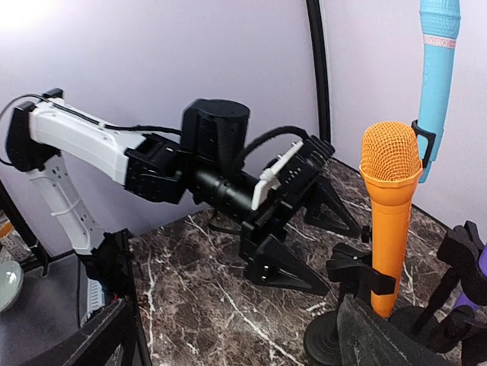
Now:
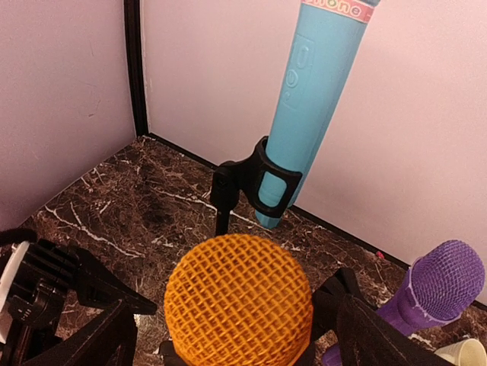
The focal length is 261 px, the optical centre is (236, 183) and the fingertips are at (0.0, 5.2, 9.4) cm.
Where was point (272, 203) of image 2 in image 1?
[420, 155]
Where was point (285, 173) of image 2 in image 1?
[427, 133]
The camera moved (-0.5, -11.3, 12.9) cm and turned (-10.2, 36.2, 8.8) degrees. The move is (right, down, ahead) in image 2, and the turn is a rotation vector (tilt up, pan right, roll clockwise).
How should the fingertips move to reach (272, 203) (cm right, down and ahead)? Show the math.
Match in image 1: (420, 155)
Lens distortion: too large to triangulate
Depth by eye ~ 17.9 cm
Right of the camera = (x - centre x) * depth / focal length = (272 - 236) * 17.9 / 261 = 2.5 cm
Down from the camera = (y - centre y) * depth / focal length = (203 - 183) * 17.9 / 261 = 1.4 cm
From the fingertips = (right, down, depth) - fingertips = (2.5, 1.4, 17.9) - (0.0, 5.2, 9.4) = (2.5, -3.8, 8.5) cm
Would closing now pinch that exact spot? no
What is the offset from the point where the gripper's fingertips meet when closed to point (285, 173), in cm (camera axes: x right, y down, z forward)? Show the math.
Match in image 1: (427, 133)
Lens distortion: too large to triangulate
Depth by eye ~ 15.8 cm
Right of the camera = (x - centre x) * depth / focal length = (285 - 236) * 15.8 / 261 = 3.0 cm
Down from the camera = (y - centre y) * depth / focal length = (173 - 183) * 15.8 / 261 = -0.6 cm
From the fingertips = (right, down, depth) - fingertips = (3.0, -0.6, 15.8) - (0.0, 5.2, 9.4) = (3.0, -5.8, 6.4) cm
Would closing now pinch that exact spot? no
